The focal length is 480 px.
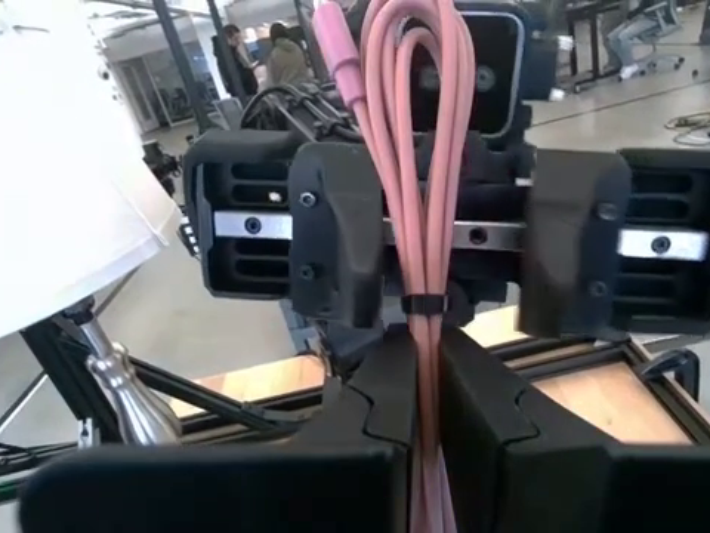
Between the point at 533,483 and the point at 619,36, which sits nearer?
the point at 533,483

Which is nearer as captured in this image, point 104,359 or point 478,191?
point 478,191

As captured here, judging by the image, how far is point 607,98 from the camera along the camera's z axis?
4.906 metres

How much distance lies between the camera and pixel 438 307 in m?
0.099

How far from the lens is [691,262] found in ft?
0.523

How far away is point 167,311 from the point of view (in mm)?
3103

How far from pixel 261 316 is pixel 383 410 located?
8.946ft

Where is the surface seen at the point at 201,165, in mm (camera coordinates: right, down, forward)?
(-54, -36, 174)

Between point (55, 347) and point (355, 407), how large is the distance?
66.9cm

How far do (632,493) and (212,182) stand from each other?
0.546ft

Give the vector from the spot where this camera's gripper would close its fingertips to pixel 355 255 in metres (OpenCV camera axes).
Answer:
(-0.016, -0.020, 0.007)

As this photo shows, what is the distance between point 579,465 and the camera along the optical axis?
0.143 ft

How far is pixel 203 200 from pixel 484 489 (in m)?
0.142

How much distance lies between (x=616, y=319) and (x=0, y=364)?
3452mm

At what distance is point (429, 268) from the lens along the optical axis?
0.331 ft

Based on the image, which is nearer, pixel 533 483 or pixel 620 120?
pixel 533 483

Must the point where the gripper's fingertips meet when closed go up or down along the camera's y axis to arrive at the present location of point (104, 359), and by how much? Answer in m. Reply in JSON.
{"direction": "down", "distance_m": 0.078}

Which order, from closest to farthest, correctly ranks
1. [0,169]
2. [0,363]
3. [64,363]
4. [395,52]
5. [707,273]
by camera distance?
[395,52] < [707,273] < [0,169] < [64,363] < [0,363]

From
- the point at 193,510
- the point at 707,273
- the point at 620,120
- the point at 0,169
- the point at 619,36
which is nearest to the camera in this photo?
the point at 193,510

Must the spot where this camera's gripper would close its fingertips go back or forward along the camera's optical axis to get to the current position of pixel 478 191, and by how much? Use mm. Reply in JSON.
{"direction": "forward", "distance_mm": 58}

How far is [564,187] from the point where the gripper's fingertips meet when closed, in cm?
6.5

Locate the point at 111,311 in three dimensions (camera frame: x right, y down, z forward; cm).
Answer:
(-164.5, 30.5, 334.5)

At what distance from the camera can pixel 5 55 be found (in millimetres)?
357

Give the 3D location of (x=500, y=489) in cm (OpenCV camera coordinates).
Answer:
(1.9, 2.9, 6.1)

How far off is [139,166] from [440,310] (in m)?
0.423

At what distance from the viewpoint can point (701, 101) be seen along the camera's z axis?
13.246 ft

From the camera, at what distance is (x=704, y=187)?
0.154 m
